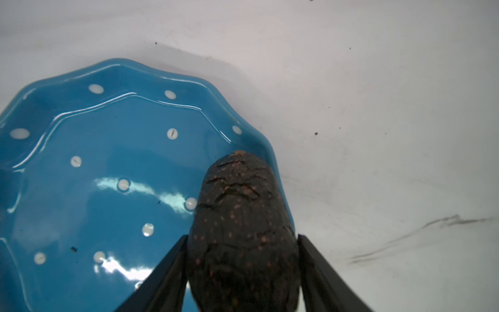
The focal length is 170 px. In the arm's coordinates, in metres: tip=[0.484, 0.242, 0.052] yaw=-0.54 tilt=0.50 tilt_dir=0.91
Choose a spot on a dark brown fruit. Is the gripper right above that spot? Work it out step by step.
Dark brown fruit: at (243, 269)
Going straight down, the gripper lands at: (244, 249)
Gap right in the picture ≈ -0.003 m
Gap up in the picture ≈ 0.009 m (measured parallel to the ground, though from here the point appears below the landing spot)
Picture right, in the arm's axes = (cos(yaw), sin(yaw)) = (cos(-0.54), sin(-0.54)) = (0.858, -0.514)
Picture up, in the arm's axes = (-sin(yaw), cos(yaw)) = (0.514, 0.858)
Move = gap right × picture right + gap up × picture up = -0.003 × (0.858, -0.514) + 0.009 × (0.514, 0.858) = (0.002, 0.009) m
New position = tip + move = (0.484, 0.242) + (0.002, 0.009) = (0.486, 0.251) m
Distance to move = √(0.002² + 0.009²) = 0.009 m
Lined up (within 0.02 m)? 0.009 < 0.02, so yes
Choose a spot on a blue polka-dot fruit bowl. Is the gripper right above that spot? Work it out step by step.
Blue polka-dot fruit bowl: at (115, 133)
Going straight down, the gripper lands at: (244, 249)
Gap right in the picture ≈ -0.080 m
Gap up in the picture ≈ 0.059 m
Picture right, in the arm's axes = (cos(yaw), sin(yaw)) = (cos(-0.54), sin(-0.54)) = (0.858, -0.514)
Picture up, in the arm's axes = (-sin(yaw), cos(yaw)) = (0.514, 0.858)
Move = gap right × picture right + gap up × picture up = -0.080 × (0.858, -0.514) + 0.059 × (0.514, 0.858) = (-0.038, 0.092) m
New position = tip + move = (0.484, 0.242) + (-0.038, 0.092) = (0.446, 0.334) m
Distance to move = √((-0.038)² + 0.092²) = 0.100 m
Lined up (within 0.02 m)? 0.100 ≥ 0.02, so no
